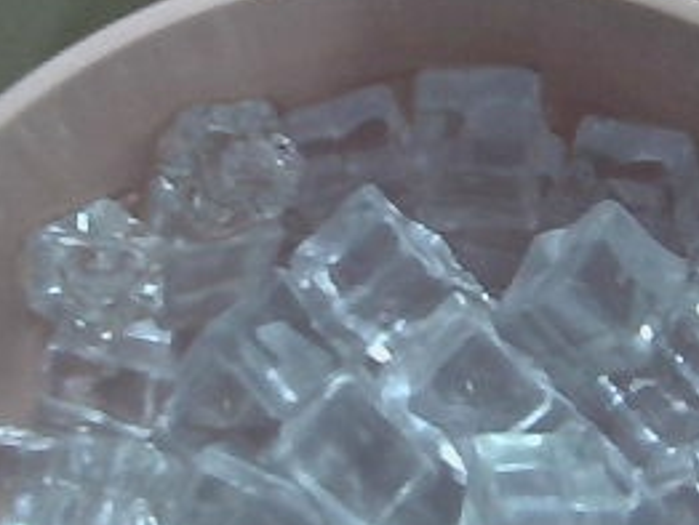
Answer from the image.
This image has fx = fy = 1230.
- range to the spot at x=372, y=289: 22.1 centimetres
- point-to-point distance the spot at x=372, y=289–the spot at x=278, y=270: 1.8 centimetres
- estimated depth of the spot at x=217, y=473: 22.4 centimetres
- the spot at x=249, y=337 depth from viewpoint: 22.6 centimetres
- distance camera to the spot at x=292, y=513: 22.2 centimetres
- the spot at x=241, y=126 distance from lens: 22.0 centimetres
